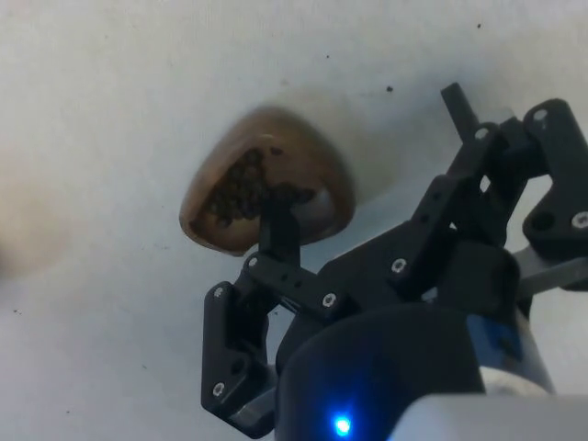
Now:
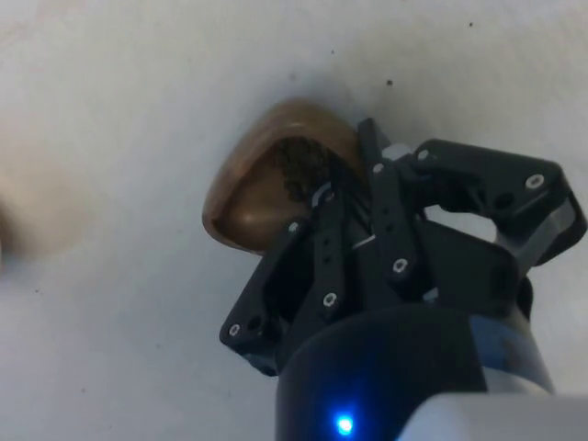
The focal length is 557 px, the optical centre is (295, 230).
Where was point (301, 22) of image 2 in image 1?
[293, 24]
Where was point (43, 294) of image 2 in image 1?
[23, 314]
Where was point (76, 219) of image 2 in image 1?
[54, 236]
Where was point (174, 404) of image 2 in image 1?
[164, 424]
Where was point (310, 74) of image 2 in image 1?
[303, 81]
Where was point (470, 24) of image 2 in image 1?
[478, 25]
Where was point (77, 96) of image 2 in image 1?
[50, 107]
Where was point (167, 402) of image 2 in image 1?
[158, 422]
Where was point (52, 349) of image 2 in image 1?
[35, 370]
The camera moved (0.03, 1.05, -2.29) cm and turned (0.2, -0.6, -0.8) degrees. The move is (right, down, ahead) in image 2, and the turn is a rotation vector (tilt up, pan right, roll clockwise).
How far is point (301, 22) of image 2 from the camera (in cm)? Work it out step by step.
In image 1: (293, 24)
Lens distortion: small
Corrected for the turn = (293, 24) rotated by (-0.2, 0.6, 0.8) degrees = (302, 26)
Disparity in y = 26 − 22 = 4 px, too small to triangulate
Depth ≈ 26.4 cm
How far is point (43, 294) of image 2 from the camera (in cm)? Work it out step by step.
In image 1: (23, 314)
Lens distortion: small
Corrected for the turn = (23, 314) rotated by (-0.2, 0.6, 0.8) degrees = (29, 312)
Disparity in y = 312 − 294 = 18 px
Pixels from centre = 312 − 230 = 82 px
Depth = (focal length × move down − pixels from centre × move ahead) / disparity = (557 × 1.05 − 82 × (-2.29)) / 18 = (584.85 − (-187.78)) / 18 = 772.63 / 18 = 42.9 cm
